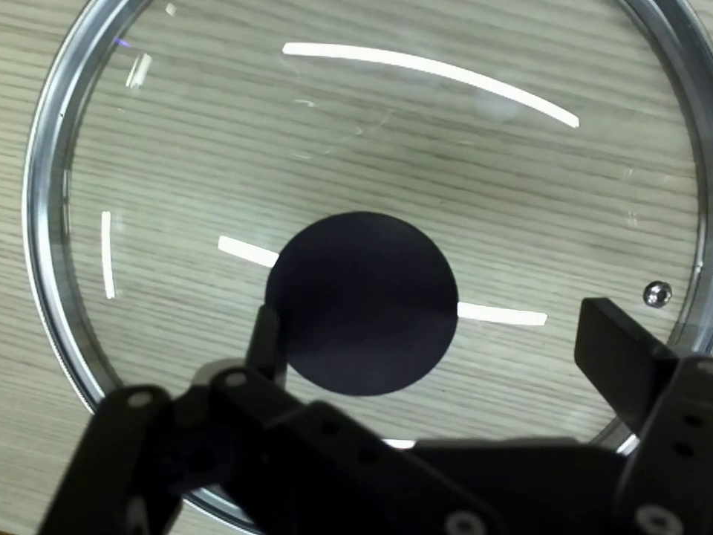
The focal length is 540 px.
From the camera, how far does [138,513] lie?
3.24 inches

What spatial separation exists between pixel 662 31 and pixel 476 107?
0.07 meters

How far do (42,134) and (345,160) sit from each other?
12.0 centimetres

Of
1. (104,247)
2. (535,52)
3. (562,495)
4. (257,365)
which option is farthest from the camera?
(104,247)

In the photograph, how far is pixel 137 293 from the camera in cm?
23.9

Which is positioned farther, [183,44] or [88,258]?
[88,258]

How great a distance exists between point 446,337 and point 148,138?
148mm

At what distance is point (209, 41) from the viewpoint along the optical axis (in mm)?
209

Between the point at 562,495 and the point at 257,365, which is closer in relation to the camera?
the point at 562,495

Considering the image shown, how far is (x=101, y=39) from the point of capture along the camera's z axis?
0.678ft

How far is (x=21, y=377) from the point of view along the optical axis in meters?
0.25

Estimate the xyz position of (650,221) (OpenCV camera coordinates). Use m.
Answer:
(0.117, -0.019, 0.225)

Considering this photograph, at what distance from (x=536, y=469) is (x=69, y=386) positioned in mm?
231

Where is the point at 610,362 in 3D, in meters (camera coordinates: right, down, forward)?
(0.066, 0.025, 0.146)

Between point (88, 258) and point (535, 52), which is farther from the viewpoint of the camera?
point (88, 258)

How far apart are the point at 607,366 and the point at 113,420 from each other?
0.401ft

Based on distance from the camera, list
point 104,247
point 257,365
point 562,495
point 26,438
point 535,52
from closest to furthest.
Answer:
point 562,495 < point 257,365 < point 535,52 < point 104,247 < point 26,438

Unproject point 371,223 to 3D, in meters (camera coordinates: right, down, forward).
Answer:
(0.004, -0.012, 0.148)

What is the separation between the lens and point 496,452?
0.10m

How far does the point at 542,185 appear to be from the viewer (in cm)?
22.2

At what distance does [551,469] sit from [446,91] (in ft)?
0.51

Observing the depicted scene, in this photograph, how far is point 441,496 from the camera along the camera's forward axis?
0.08m

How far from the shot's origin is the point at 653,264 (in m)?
0.23
